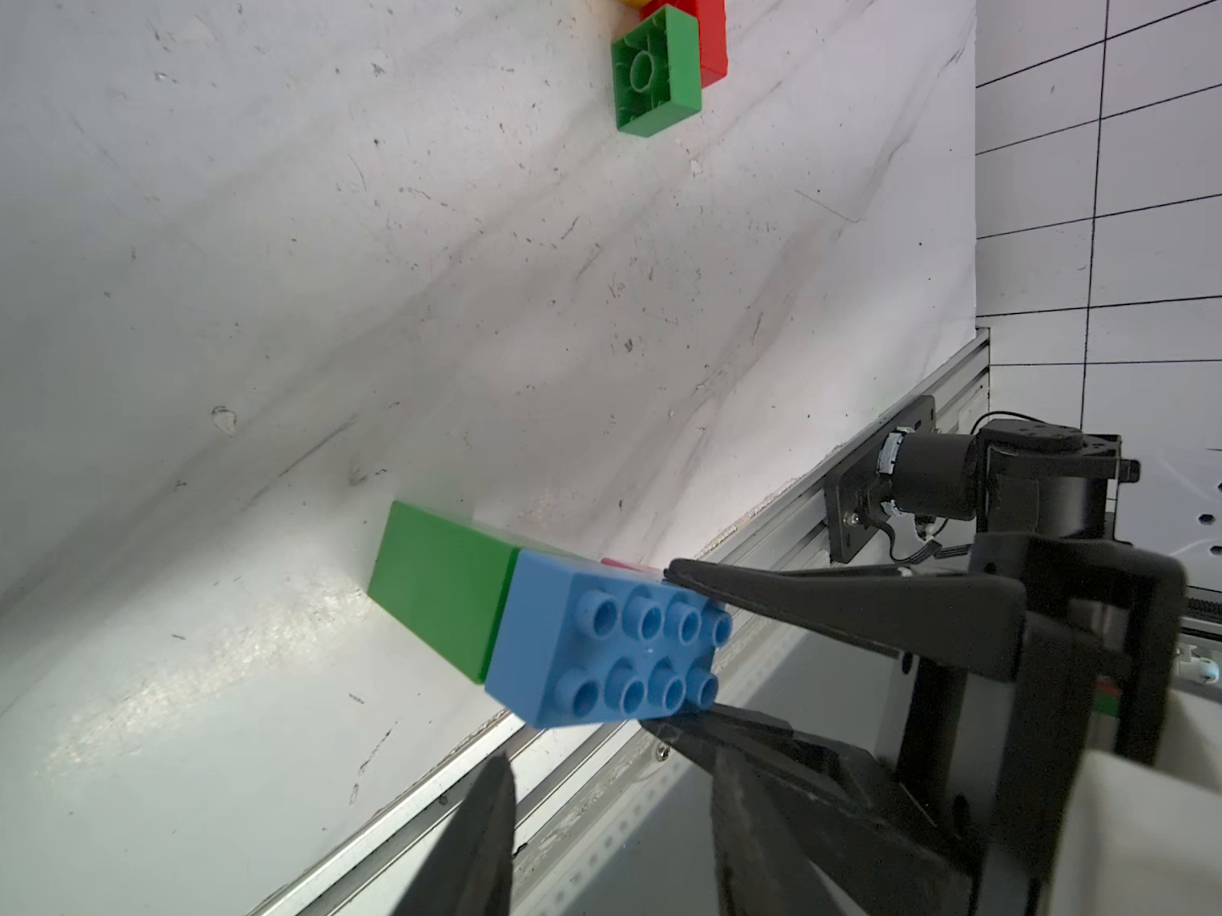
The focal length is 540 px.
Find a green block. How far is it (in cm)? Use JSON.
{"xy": [658, 82], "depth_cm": 21.9}
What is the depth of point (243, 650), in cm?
16.0
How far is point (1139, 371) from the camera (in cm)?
53.5
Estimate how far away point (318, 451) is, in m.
0.168
